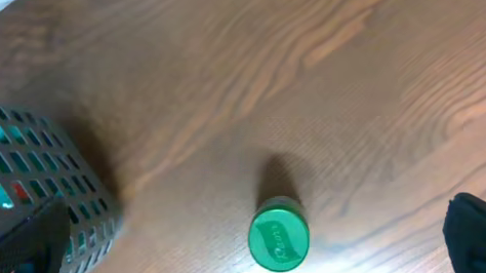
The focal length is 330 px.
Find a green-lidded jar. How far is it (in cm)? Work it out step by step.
Location: (279, 233)
Endpoints: (249, 234), (309, 234)
Span in pixels = 309 − 249 = 60 px
Physical span ≈ 6.3 cm
Depth = focal length × physical span ÷ span in pixels = 330 × 6.3 ÷ 60 = 34.6 cm
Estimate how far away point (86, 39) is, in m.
0.489
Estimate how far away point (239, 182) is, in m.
0.445
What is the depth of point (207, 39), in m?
0.471
